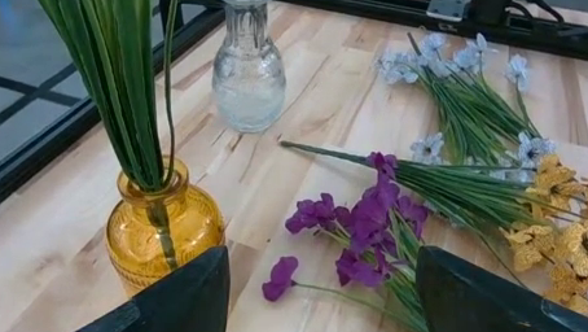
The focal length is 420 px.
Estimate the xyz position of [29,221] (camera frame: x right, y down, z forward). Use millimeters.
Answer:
(-219, 46, 337)

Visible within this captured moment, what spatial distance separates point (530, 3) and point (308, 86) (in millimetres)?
422

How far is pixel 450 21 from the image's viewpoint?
0.638 meters

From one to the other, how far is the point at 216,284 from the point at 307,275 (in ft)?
0.766

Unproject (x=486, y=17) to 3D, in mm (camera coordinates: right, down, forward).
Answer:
(280, -215, 629)

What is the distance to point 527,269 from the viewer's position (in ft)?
0.995

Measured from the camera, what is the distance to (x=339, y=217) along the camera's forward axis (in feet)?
1.041

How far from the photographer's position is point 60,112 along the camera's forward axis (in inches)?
73.43

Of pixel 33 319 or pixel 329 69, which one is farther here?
pixel 329 69

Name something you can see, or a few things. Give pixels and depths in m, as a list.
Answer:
- amber vase (165, 222): 0.203 m

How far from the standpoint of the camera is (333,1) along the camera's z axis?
2.244 ft

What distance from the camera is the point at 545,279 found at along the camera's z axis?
31.7 cm

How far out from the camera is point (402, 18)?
658 millimetres

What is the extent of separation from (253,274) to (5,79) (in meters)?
2.267

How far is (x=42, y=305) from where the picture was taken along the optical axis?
281mm

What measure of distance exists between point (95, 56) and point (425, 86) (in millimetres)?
435

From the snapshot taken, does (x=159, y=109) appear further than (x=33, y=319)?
Yes

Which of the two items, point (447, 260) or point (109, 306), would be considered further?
point (109, 306)
